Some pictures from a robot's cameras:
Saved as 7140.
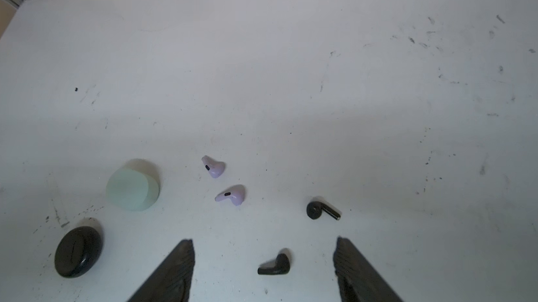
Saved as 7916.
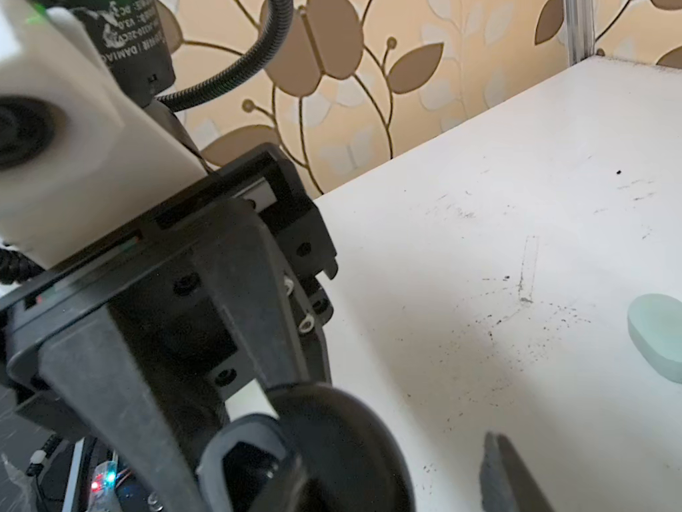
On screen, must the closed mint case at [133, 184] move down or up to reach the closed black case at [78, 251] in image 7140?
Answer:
down
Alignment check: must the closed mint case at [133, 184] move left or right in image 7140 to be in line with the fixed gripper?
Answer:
right
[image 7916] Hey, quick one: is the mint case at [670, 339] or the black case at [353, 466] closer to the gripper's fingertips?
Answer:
the black case
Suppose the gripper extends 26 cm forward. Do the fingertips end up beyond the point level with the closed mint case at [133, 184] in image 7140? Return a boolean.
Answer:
true
